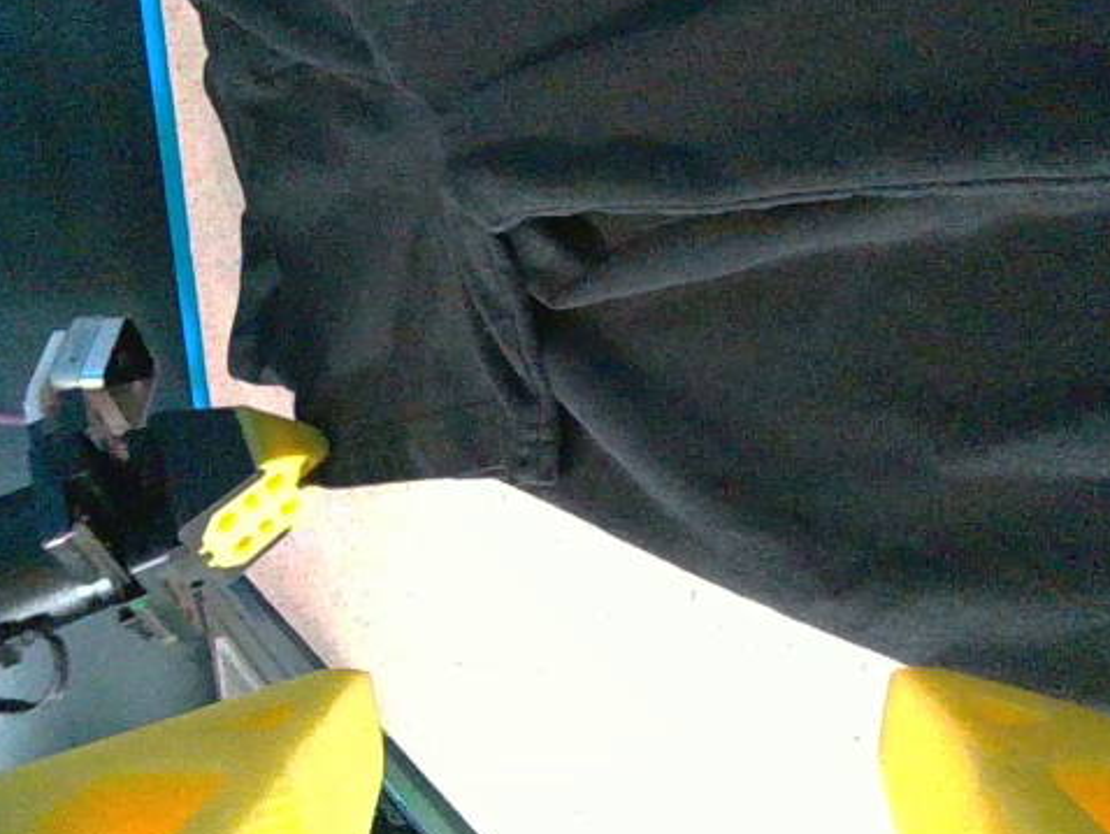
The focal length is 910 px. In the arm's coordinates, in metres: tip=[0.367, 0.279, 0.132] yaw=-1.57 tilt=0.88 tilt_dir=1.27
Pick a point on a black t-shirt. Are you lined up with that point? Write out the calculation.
Black t-shirt: pixel (913, 154)
Spot straight below the gripper: (1097, 464)
Gap right in the image ≈ -0.039 m
Gap up in the image ≈ 0.055 m
Image right, in the arm's axes = (cos(yaw), sin(yaw)) = (cos(-1.57), sin(-1.57)) = (0.001, -1.000)
Image up, in the arm's axes = (-sin(yaw), cos(yaw)) = (1.000, 0.001)
Move = gap right × image right + gap up × image up = -0.039 × (0.001, -1.000) + 0.055 × (1.000, 0.001) = (0.055, 0.039) m
New position = tip + move = (0.367, 0.279) + (0.055, 0.039) = (0.422, 0.318) m
Length of the move = √(0.055² + 0.039²) = 0.067 m
Lined up (within 0.02 m)? 0.067 ≥ 0.02, so no
